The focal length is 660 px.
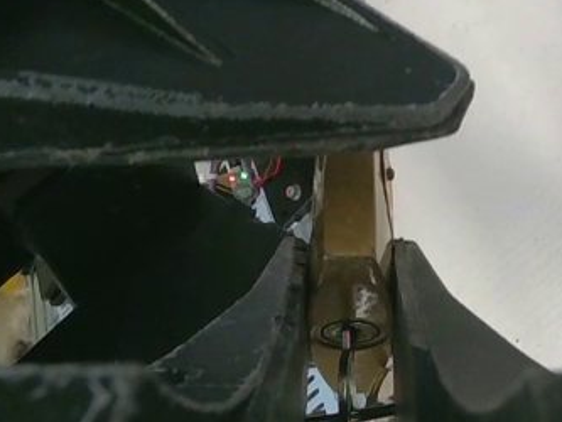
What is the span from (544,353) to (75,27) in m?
0.334

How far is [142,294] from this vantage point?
0.600 feet

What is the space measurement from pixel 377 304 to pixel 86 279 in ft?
0.322

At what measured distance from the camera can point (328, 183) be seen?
11.5 centimetres

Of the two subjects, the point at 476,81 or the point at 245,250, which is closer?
the point at 245,250

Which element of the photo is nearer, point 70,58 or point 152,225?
point 70,58

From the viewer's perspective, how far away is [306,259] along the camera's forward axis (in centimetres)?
12.8

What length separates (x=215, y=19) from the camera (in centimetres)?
10.5

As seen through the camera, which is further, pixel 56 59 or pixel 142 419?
pixel 56 59

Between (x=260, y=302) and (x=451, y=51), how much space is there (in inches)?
15.44

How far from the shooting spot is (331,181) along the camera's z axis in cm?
11.5

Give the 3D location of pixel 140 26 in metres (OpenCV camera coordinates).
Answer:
(-0.022, -0.029, 0.105)

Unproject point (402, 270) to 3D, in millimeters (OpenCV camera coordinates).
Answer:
(22, 11, 118)

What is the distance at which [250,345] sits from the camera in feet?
0.288

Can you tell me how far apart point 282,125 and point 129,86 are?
0.023m

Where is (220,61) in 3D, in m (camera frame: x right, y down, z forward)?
(-0.009, -0.023, 0.100)

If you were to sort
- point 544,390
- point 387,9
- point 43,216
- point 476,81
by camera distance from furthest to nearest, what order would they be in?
point 387,9
point 476,81
point 43,216
point 544,390

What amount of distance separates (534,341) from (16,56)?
1.113 feet

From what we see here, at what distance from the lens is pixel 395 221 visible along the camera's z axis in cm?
46.7

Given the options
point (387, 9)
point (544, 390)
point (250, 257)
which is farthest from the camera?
point (387, 9)

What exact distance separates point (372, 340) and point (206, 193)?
9.7 cm

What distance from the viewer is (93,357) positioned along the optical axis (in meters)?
0.173

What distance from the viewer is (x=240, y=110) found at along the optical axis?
0.311 ft
